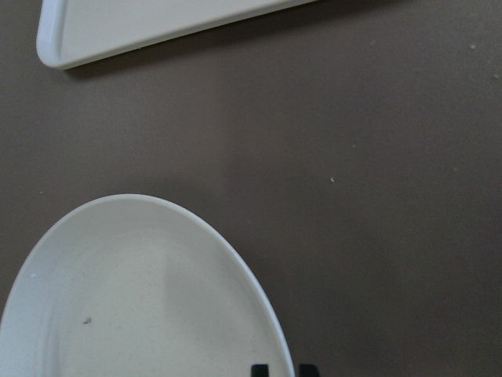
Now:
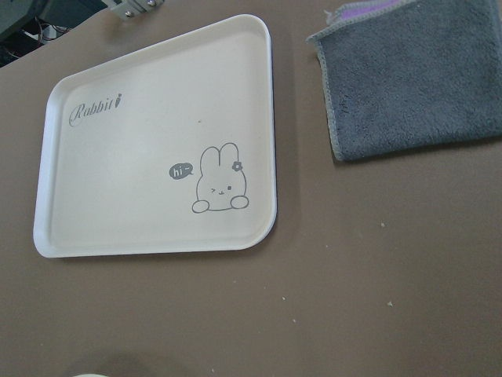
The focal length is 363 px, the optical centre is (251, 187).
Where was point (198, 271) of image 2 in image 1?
[303, 42]
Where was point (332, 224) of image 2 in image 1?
out of view
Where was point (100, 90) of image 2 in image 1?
out of view
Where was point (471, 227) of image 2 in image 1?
out of view
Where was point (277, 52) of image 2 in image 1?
out of view
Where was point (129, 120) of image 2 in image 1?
out of view
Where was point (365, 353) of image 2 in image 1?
out of view
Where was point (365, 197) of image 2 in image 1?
out of view
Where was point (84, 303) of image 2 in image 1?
[108, 126]
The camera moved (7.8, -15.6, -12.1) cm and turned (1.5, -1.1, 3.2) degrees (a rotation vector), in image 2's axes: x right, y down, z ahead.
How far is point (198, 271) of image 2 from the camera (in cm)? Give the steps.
Match in image 1: (303, 42)
Lens distortion: small
With the camera's turn undone = (303, 42) rotated by (-1.5, 1.1, -3.2) degrees = (302, 50)
Parallax in y = 50 - 271 = -221 px
Pixels from centre = 50 - 187 = -137 px
Depth = (focal length * move down - pixels from centre * move ahead) / parallax = (363 * (-15.6) - (-137) * (-12.1)) / (-221) = (-5662.8 - 1657.7) / (-221) = -7320.5 / (-221) = 33.1 cm
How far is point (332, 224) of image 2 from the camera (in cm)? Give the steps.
Match in image 1: out of view, so can't triangulate
Depth: about 28.4 cm
